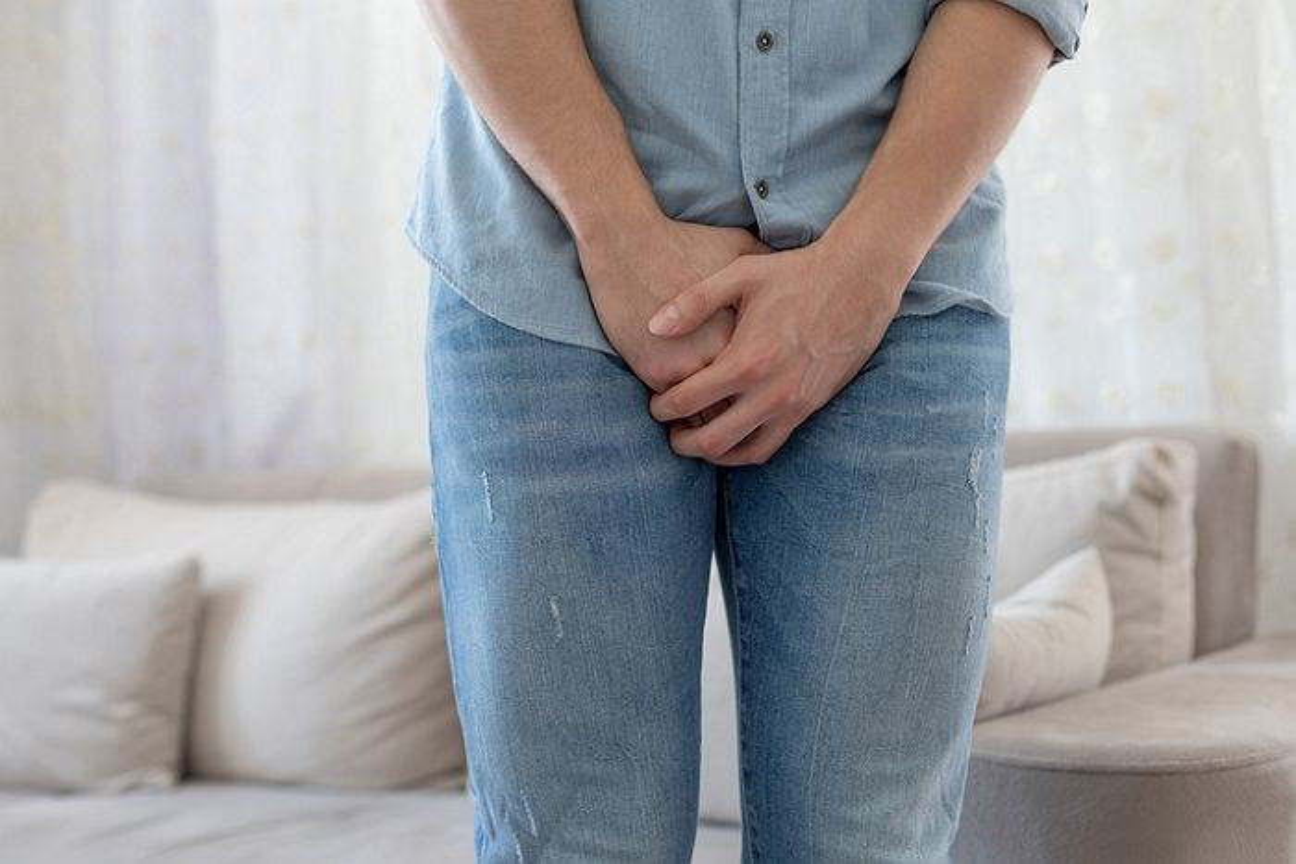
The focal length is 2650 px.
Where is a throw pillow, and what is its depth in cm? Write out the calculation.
Position in the image: (295, 631)
Opposite edges: (62, 480), (461, 750)
Size in pixels = sqrt((461 - 62)^2 + (750 - 480)^2) = 482 px
Actual size: about 53.2 cm
Depth = focal length * actual size / size in pixels = 2650 * 53.2 / 482 = 292.5 cm
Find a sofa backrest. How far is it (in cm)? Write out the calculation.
Position in the image: (1028, 443)
Opposite edges: (149, 480), (1250, 517)
Size in pixels = sqrt((1250 - 149)^2 + (517 - 480)^2) = 1102 px
Actual size: about 116.4 cm
Depth = focal length * actual size / size in pixels = 2650 * 116.4 / 1102 = 279.9 cm
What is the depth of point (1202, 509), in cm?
279.9
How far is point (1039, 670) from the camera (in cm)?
233.9
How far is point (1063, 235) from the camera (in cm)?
299.4
